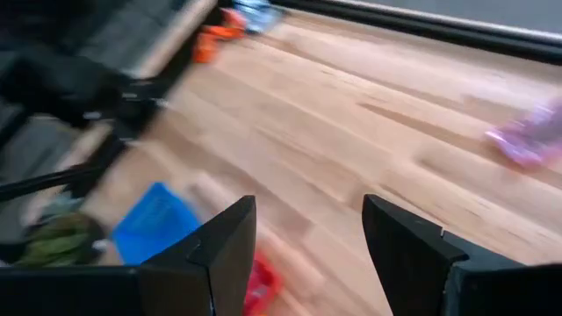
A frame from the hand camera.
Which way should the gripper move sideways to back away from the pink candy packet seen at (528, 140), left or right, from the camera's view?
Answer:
left
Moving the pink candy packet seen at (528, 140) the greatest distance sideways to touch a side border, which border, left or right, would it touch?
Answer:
left
